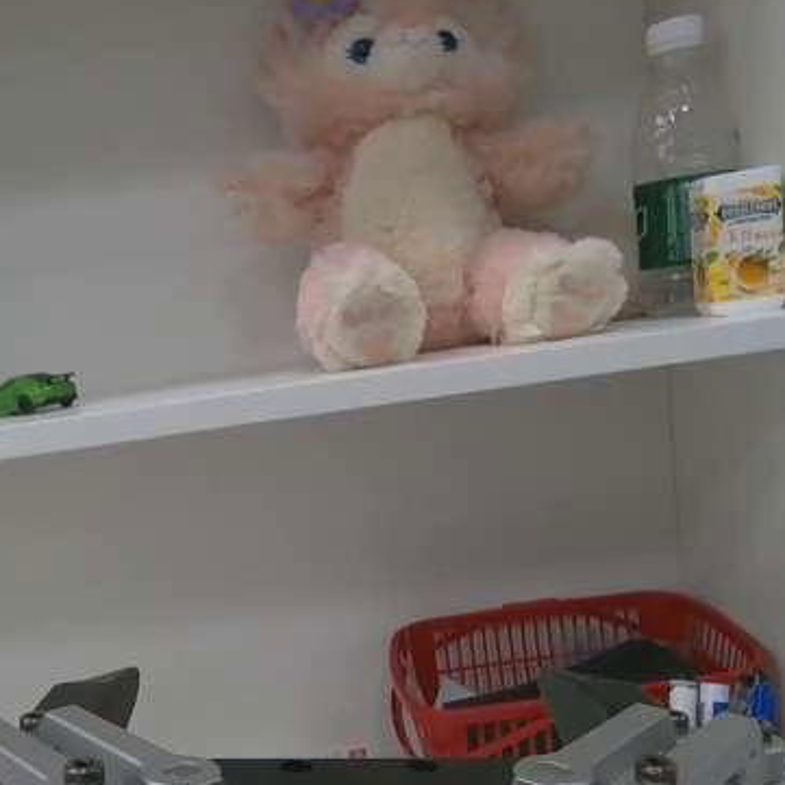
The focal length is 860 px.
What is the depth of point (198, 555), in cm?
73.2
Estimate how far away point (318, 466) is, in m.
0.714
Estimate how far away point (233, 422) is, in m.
0.469
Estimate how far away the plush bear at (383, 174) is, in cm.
56.7
